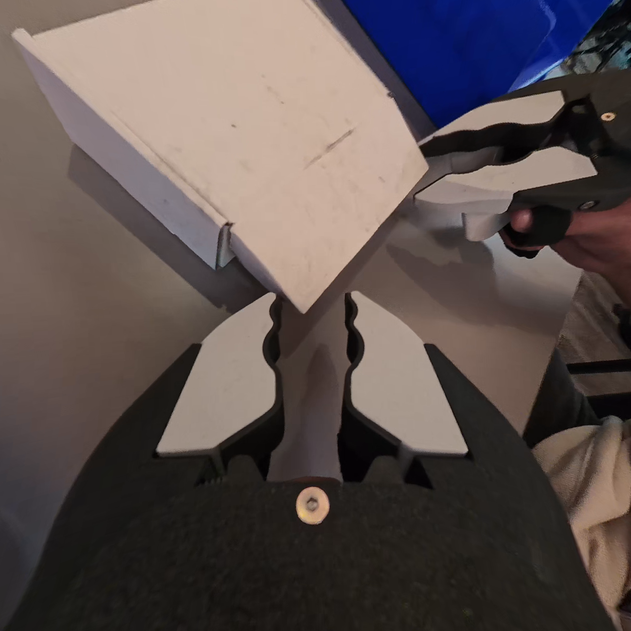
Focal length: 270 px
Input: What is the depth value of the point at 546,380? In mm, please.
Output: 359
Input: Let me check the distance from the point at 152,230 to the point at 262,13. In mm, please.
Output: 132
Input: how far between the point at 50,139 and the point at 90,219
In mm, please.
Output: 50
